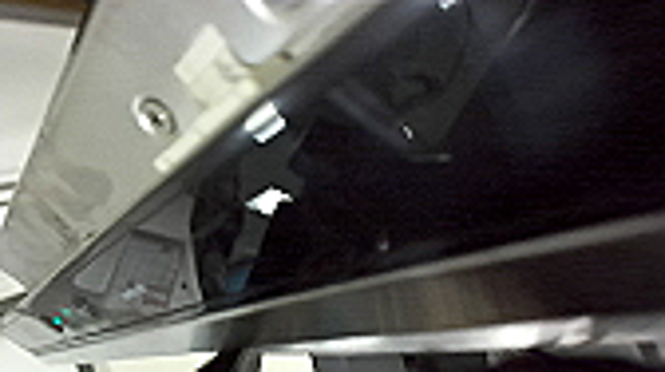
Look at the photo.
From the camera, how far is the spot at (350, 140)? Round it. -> about 3 inches
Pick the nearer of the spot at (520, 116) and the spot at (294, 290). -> the spot at (520, 116)
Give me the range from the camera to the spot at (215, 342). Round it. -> about 6 inches
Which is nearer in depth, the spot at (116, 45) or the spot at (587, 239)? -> the spot at (587, 239)
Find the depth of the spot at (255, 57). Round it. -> about 3 inches
